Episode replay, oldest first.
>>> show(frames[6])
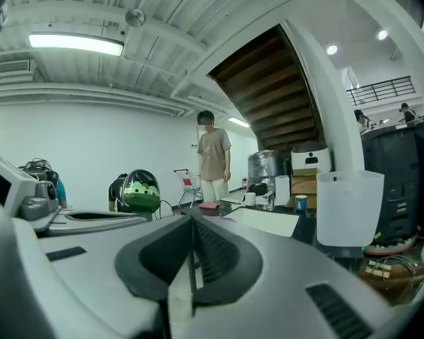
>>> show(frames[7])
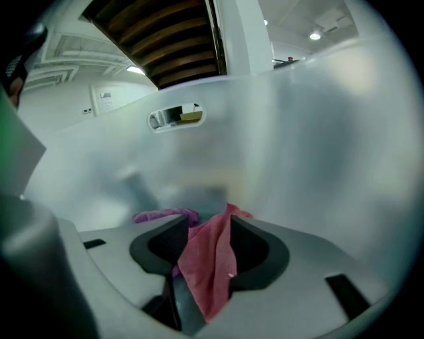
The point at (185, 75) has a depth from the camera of 1.44 m.
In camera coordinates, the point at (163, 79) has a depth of 1.48 m.
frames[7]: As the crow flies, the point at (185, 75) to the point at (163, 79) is 0.46 m.
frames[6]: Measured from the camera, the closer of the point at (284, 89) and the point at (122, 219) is the point at (122, 219).
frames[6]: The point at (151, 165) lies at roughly 2.23 m from the camera.
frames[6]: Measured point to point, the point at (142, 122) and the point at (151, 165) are 0.94 m apart.
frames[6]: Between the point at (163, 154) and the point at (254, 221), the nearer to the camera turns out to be the point at (254, 221).
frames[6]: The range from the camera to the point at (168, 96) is 2.17 m.
